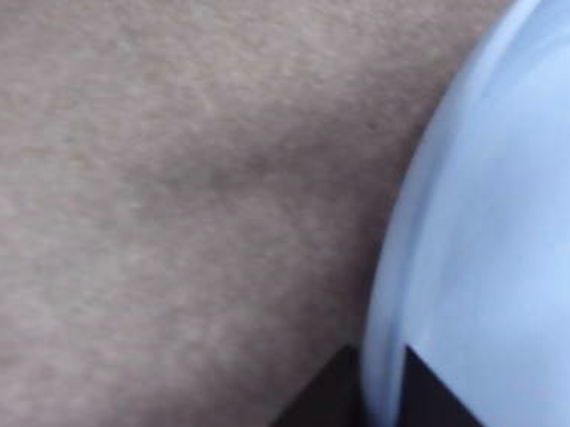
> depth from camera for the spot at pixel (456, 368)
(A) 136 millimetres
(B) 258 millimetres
A
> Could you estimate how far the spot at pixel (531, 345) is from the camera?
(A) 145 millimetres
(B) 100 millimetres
A
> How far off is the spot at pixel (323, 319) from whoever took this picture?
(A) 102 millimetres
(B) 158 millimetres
B
